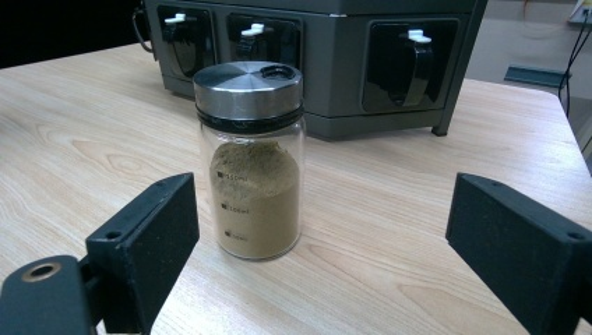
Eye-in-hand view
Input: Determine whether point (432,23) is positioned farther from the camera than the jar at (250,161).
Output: yes
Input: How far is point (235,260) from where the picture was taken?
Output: around 19.5 cm
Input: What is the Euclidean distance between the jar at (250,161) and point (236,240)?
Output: around 5.7 cm
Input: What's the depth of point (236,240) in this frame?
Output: around 18.6 cm
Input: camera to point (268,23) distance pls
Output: around 28.5 cm
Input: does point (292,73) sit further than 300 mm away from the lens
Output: no
